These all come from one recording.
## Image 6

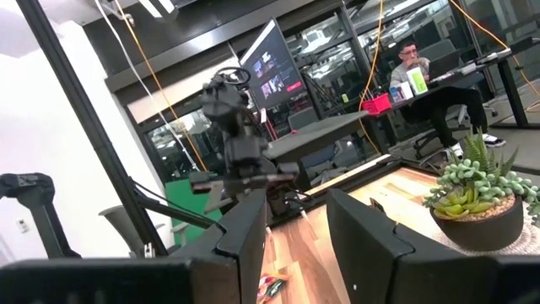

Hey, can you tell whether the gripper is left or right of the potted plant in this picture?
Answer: left
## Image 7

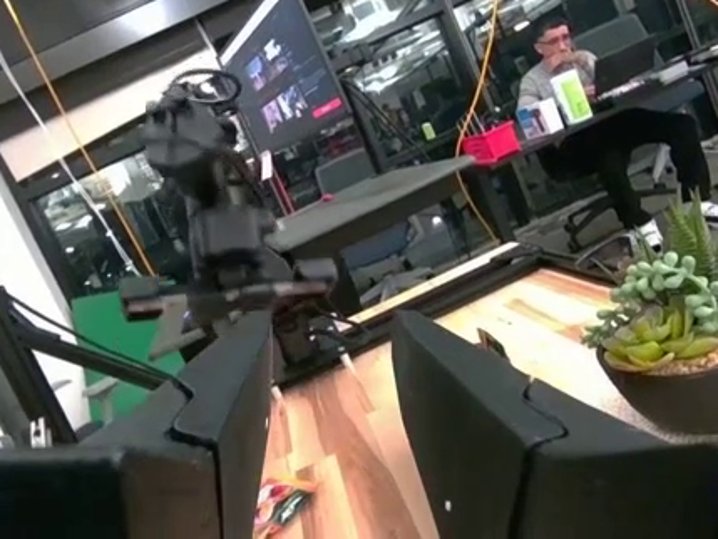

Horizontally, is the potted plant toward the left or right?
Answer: right
